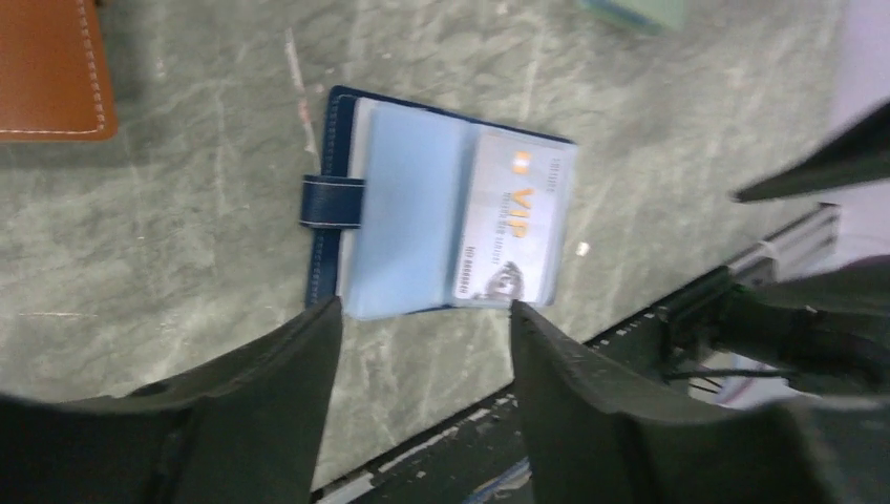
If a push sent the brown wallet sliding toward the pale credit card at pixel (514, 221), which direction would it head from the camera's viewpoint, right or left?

Right.

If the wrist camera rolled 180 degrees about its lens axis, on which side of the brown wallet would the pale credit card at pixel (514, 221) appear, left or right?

Left.

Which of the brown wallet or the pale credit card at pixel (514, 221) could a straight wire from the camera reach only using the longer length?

The pale credit card.

